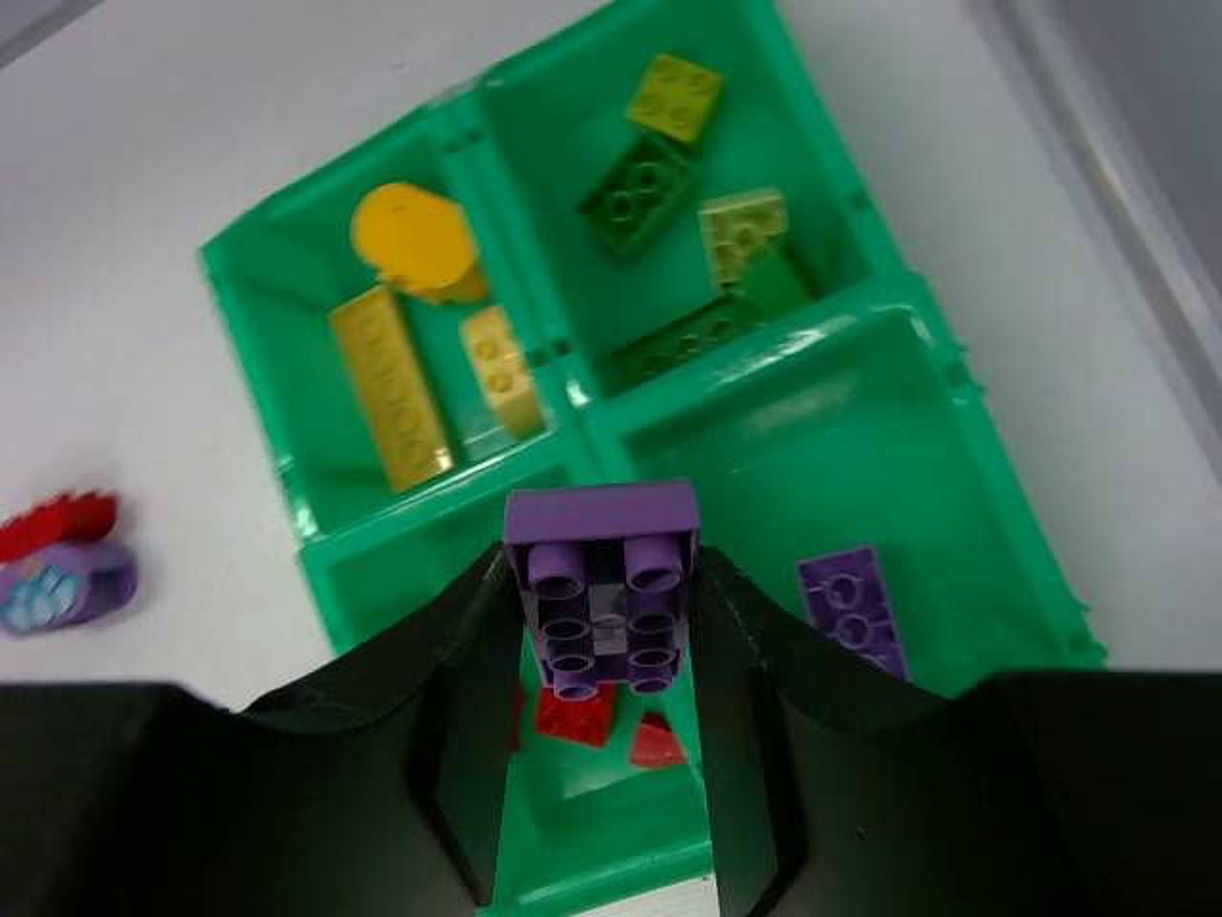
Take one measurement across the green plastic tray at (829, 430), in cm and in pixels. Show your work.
Actual size ≈ 23.8 cm
Edge pixels: (311, 587), (931, 298)
Apparent size = √((931 - 311)² + (587 - 298)²) = 684 px
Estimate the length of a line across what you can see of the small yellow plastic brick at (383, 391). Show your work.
Actual size ≈ 3.1 cm
Edge pixels: (360, 400), (423, 377)
Apparent size = √((423 - 360)² + (400 - 377)²) = 67 px
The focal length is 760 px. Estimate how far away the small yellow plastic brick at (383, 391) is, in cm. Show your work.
Depth = focal length · actual size / apparent size = 760 · 3.1 / 67 = 35.2 cm
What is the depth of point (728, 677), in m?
0.094
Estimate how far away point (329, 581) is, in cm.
27.9
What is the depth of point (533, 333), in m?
0.272
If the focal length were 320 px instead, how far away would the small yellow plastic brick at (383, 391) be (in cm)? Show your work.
Depth = focal length · actual size / apparent size = 320 · 3.1 / 67 = 14.8 cm
